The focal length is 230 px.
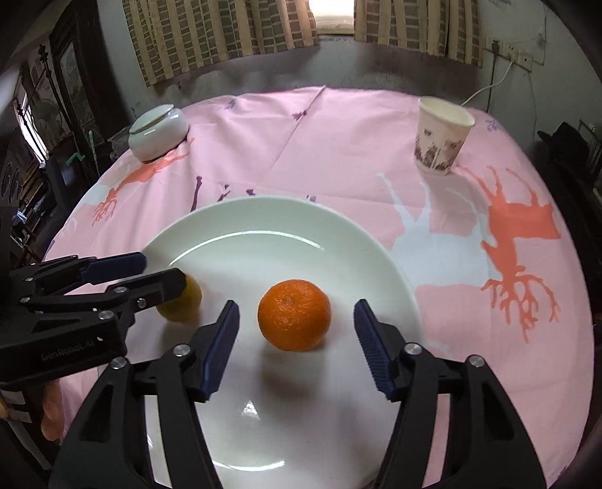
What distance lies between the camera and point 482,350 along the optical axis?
0.120 metres

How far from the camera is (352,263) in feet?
0.555

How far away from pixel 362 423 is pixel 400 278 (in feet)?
0.327

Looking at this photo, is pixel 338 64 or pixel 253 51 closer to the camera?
pixel 253 51

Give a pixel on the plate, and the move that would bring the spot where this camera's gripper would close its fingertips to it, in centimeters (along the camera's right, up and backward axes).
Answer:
(263, 225), offset (-3.2, 5.4, -7.2)

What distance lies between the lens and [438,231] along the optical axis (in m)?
0.191

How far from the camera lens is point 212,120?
0.427 meters

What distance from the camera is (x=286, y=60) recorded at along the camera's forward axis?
73.6 cm

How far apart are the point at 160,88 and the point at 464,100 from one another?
152.0 cm

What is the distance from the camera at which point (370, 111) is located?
34.4 cm

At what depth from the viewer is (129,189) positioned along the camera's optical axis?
0.332m

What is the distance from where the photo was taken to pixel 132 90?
92.0 centimetres

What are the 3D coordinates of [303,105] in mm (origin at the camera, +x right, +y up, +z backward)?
(10, 266, -382)

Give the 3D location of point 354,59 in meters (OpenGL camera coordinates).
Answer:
(0.222, 0.727, -0.664)

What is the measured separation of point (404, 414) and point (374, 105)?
0.456 m

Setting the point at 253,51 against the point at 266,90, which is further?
the point at 266,90

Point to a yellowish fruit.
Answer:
(182, 300)

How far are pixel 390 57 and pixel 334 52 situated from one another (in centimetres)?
22.0

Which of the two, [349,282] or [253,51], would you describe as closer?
[349,282]
